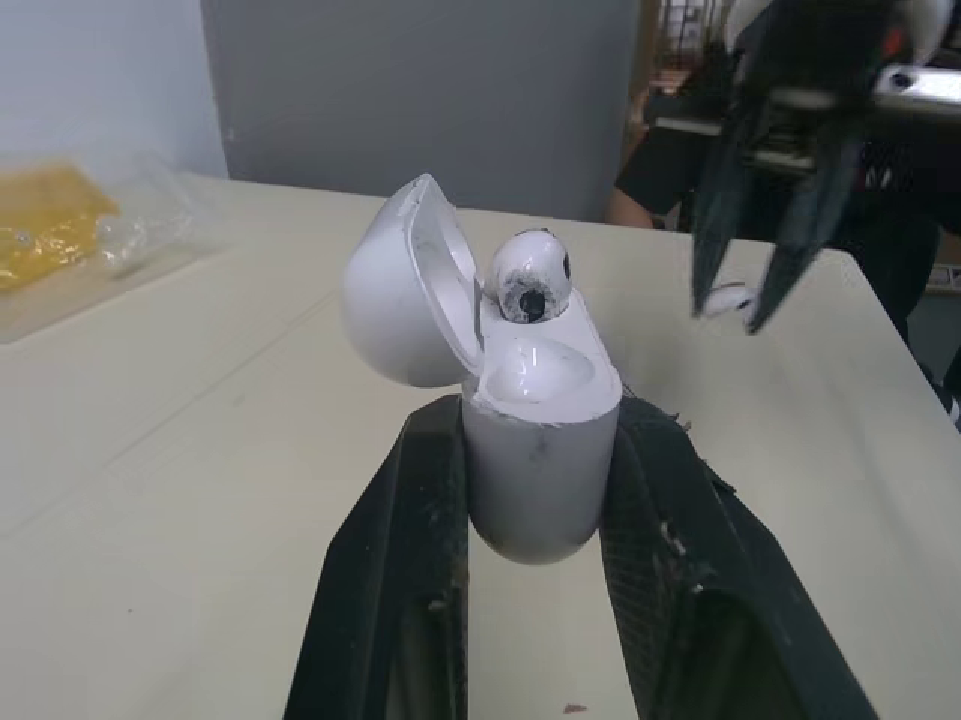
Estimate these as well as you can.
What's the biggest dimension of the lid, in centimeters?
2.8 cm
